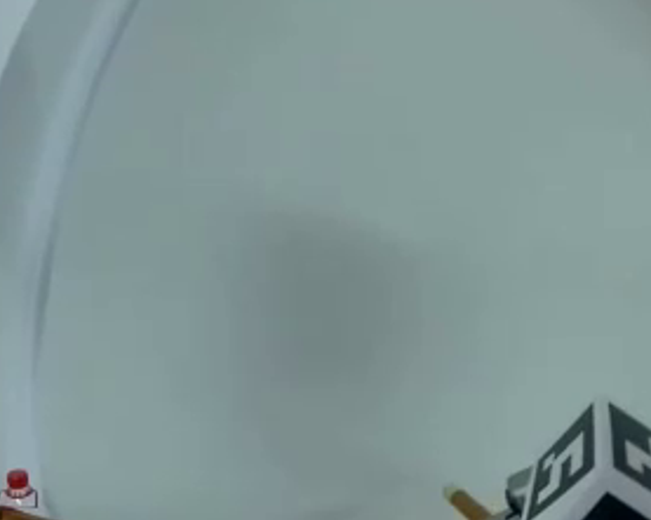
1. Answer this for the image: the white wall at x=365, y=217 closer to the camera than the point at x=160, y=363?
No
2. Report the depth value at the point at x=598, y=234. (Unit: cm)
Maybe 67.7 cm.
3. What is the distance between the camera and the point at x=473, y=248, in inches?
24.4 in from the camera.
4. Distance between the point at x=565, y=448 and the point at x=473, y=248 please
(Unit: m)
0.519 m
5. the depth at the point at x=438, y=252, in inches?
Depth: 23.9 in.
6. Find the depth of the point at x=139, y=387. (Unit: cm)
49.8 cm from the camera.
